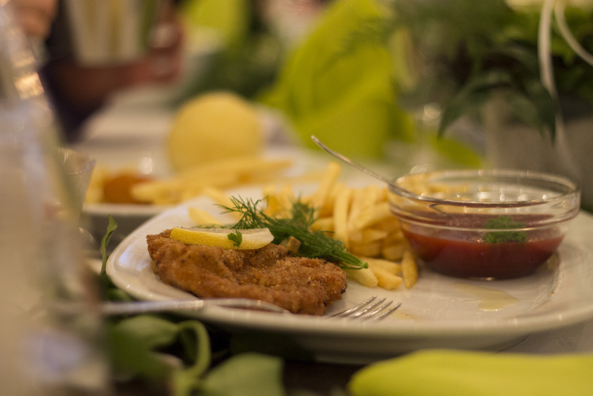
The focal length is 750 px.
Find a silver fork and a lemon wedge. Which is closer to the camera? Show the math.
Silver fork: at (229, 303), depth ≈ 33.1 cm
Lemon wedge: at (223, 237), depth ≈ 37.6 cm
Compare the depths: 33.1 < 37.6
Closer to the camera: silver fork
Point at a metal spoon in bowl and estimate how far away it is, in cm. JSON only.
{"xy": [359, 167], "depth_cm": 42.9}
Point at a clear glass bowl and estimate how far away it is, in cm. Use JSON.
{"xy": [485, 219], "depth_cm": 40.9}
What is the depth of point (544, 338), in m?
0.366
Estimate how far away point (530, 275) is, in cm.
42.2
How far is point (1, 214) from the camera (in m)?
0.288
